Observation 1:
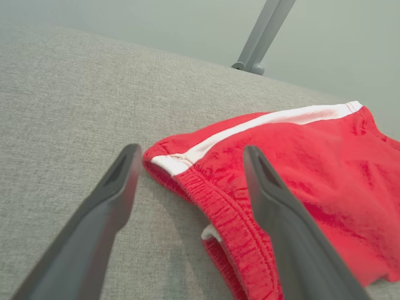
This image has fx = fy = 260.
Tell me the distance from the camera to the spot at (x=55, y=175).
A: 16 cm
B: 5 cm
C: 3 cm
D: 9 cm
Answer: A
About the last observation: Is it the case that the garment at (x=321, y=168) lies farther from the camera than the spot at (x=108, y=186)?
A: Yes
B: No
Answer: A
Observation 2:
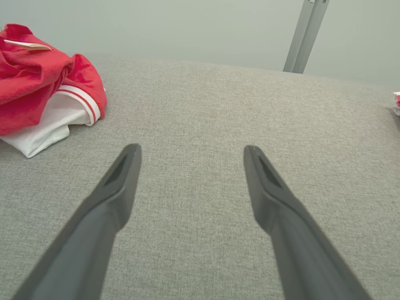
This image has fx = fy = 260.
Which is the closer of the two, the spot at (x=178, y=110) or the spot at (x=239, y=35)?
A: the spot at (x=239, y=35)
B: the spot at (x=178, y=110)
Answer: B
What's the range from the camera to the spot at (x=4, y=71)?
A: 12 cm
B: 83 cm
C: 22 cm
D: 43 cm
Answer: C
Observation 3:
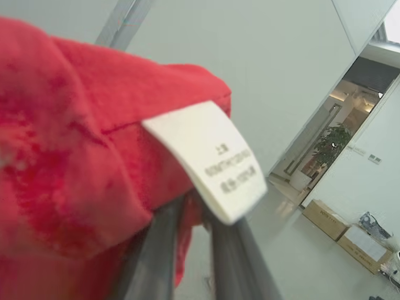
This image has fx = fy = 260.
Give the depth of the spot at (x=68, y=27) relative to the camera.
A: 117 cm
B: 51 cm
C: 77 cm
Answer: B
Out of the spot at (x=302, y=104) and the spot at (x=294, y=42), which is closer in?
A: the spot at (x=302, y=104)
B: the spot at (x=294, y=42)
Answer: B
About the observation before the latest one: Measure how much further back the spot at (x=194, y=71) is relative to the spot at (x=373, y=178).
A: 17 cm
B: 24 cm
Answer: A
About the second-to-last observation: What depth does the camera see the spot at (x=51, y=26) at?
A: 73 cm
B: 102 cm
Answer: A
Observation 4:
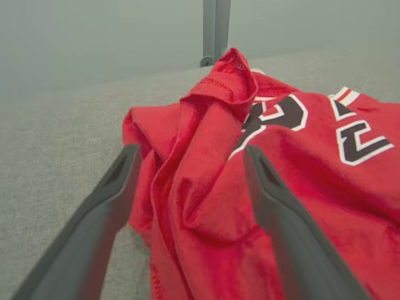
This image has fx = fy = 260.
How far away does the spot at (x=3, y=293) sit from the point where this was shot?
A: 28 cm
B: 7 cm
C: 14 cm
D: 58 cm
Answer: C
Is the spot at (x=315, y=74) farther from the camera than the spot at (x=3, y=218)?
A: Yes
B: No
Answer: A
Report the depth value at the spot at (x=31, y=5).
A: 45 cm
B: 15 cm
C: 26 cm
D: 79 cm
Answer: A
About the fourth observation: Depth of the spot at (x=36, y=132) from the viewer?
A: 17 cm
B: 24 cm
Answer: B
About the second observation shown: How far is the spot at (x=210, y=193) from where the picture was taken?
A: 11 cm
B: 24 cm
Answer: B
